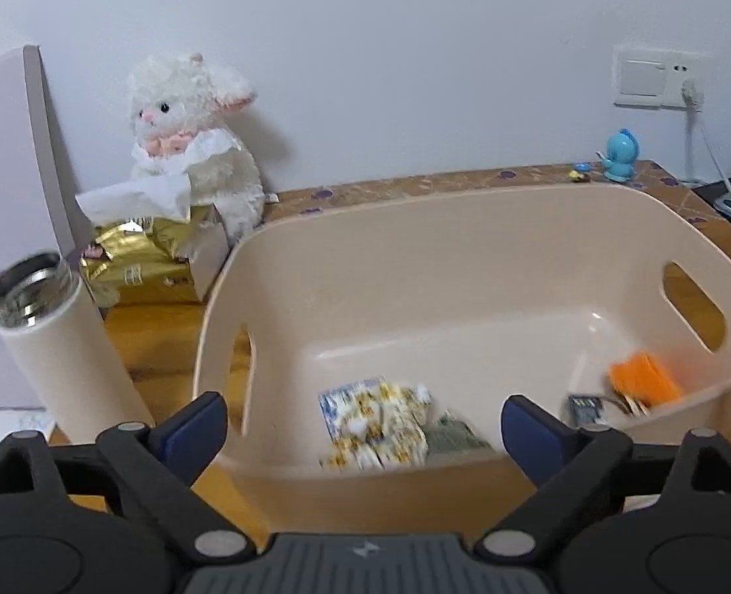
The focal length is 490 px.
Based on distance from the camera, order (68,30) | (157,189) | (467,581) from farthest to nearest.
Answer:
1. (68,30)
2. (157,189)
3. (467,581)

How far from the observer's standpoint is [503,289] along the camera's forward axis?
13.84 inches

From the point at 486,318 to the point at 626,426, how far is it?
0.211 m

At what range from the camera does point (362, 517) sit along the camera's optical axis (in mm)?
178

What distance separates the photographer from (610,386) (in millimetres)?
308

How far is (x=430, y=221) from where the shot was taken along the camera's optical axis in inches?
12.59

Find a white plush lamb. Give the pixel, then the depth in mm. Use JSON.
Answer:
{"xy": [194, 142], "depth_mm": 461}

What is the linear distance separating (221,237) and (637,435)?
1.400 ft

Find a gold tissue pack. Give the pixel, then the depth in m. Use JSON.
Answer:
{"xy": [142, 260], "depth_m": 0.431}

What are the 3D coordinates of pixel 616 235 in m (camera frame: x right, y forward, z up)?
(0.181, 0.320, 0.044)

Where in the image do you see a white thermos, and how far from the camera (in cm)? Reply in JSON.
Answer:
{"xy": [64, 347], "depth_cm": 23.3}

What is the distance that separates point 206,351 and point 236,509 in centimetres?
11.3

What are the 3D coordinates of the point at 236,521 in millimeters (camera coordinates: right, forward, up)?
(-76, 261, -132)

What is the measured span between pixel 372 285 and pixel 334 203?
0.265 meters

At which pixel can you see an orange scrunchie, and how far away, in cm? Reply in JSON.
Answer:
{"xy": [644, 380], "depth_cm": 26.7}

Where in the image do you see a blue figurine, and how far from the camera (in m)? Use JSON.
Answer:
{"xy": [620, 157], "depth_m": 0.544}

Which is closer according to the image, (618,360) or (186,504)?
(186,504)

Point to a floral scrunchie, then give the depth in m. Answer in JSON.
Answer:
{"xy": [377, 428], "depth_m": 0.271}

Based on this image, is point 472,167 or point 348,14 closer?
point 348,14

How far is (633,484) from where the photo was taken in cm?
8.4

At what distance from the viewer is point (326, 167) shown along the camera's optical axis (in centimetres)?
61.2

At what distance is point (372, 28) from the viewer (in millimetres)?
511

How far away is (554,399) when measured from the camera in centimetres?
30.8
